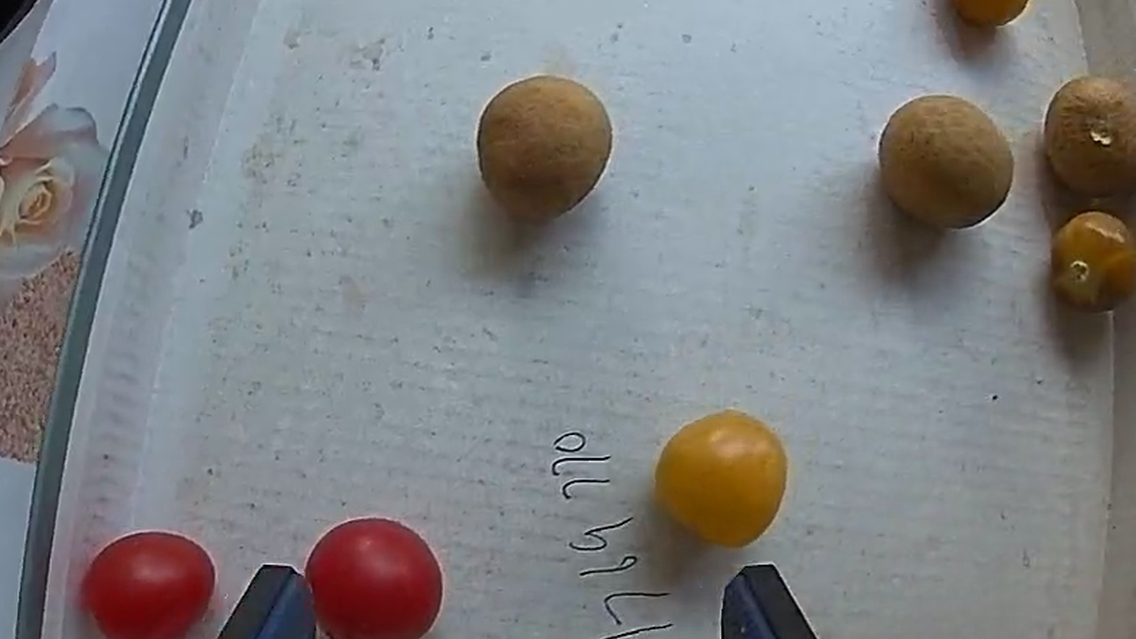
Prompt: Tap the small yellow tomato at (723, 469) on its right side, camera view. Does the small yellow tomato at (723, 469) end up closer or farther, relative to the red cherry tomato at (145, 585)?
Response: closer

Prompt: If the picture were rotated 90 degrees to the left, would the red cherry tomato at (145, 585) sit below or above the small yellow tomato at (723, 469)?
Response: below

